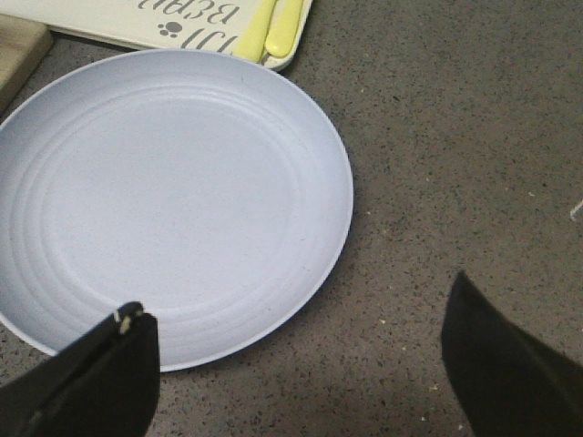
How far away from the viewer does the surface at (178, 377) sit (cm)? A rough figure will do. Say it as you would aloud.
Twenty-four centimetres
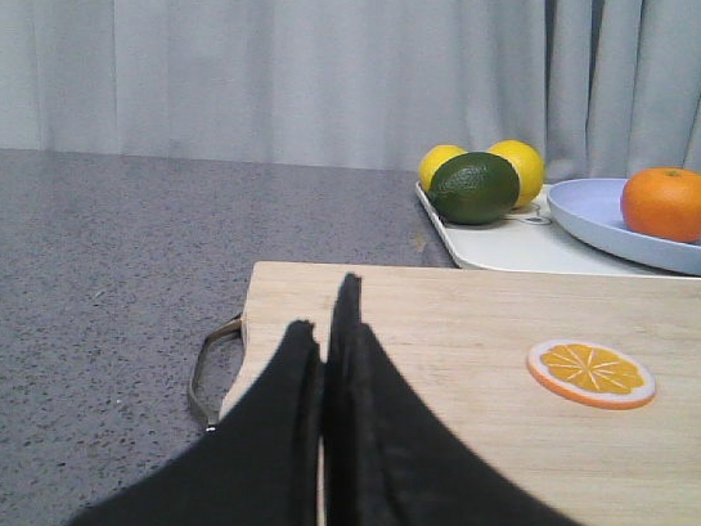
How far away from the viewer does the surface at (55, 118) sit (cm)? A rough figure will do. Say it as you would aloud.
Seventy-two centimetres
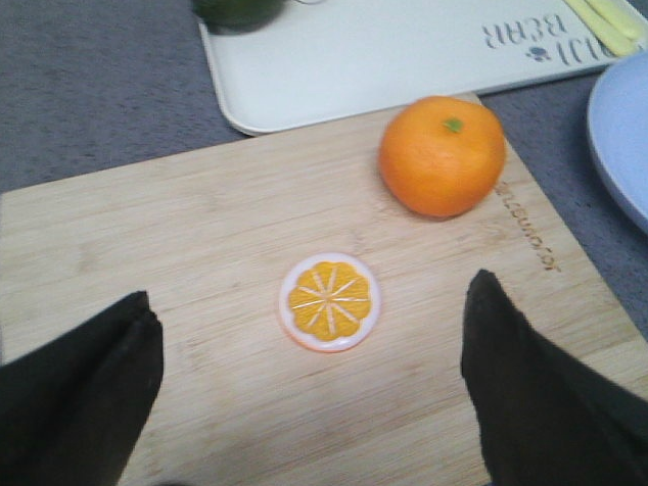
How far away from the viewer does the surface at (245, 109) sit (cm)? A rough figure will do. Say it as you would aloud.
Thirty-seven centimetres
